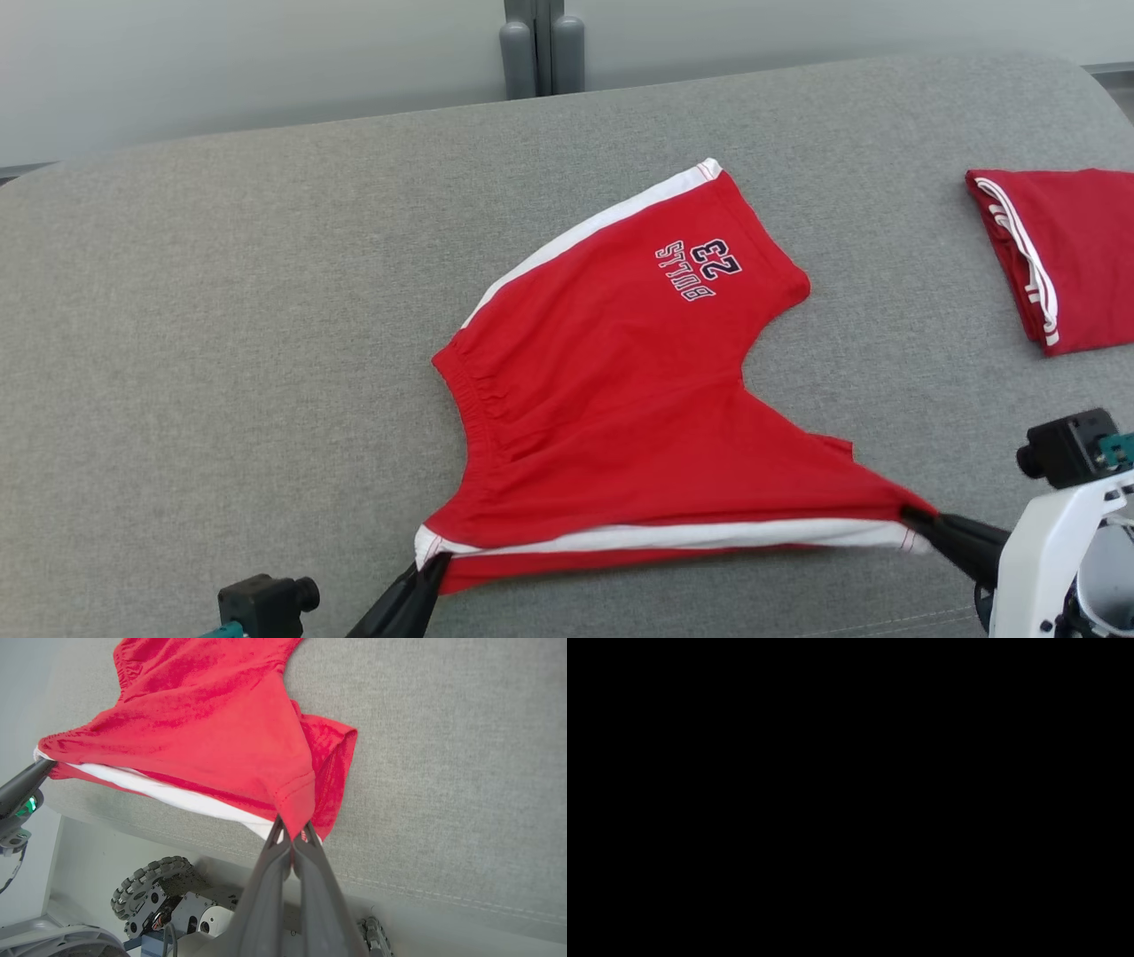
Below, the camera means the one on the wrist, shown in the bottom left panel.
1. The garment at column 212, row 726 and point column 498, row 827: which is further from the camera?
garment at column 212, row 726
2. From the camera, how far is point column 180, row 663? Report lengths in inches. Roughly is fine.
9
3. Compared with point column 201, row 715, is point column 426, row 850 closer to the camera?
yes
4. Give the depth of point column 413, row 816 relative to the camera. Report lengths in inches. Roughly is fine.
6
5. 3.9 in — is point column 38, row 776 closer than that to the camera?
no
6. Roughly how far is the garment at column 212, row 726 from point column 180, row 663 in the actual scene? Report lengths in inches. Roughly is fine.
3
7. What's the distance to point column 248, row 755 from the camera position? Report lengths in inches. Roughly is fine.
7
